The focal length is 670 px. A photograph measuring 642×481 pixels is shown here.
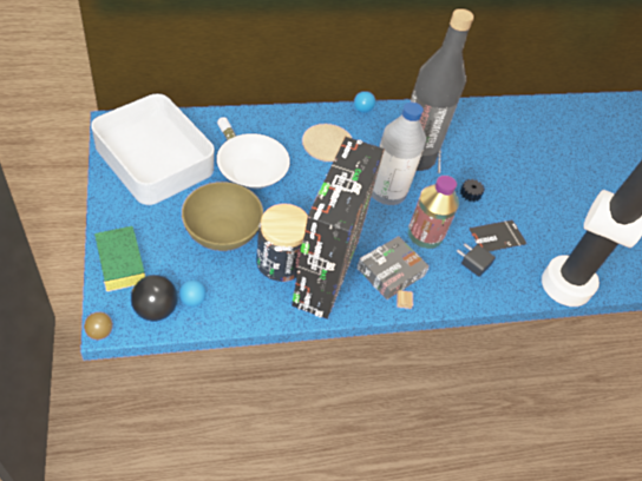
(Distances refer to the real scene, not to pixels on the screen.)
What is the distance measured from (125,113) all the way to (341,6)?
19.22 inches

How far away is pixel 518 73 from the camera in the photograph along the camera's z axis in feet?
5.198

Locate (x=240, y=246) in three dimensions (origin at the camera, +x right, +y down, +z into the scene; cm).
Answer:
(-12.6, 1.0, 103.9)

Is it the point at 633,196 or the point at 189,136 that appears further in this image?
the point at 189,136

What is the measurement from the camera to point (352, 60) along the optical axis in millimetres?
1460

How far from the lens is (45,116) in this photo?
87.15 inches

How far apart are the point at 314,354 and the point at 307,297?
0.847m

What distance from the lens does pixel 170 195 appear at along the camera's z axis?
44.10 inches

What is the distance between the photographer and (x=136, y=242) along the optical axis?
40.09 inches

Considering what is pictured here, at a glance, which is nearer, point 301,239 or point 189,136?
point 301,239

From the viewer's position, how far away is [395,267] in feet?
3.469

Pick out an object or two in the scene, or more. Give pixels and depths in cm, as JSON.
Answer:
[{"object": "ball", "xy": [98, 325], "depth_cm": 91.8}, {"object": "bottle", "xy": [441, 87], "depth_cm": 108.2}, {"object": "jar", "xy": [280, 242], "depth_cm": 96.6}]

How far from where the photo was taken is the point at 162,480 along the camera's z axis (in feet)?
5.101

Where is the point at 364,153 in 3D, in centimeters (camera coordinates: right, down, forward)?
(5.9, -12.0, 93.2)

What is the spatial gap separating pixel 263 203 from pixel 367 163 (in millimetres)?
274

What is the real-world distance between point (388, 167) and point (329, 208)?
0.272 meters

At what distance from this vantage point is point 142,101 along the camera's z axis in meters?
1.186
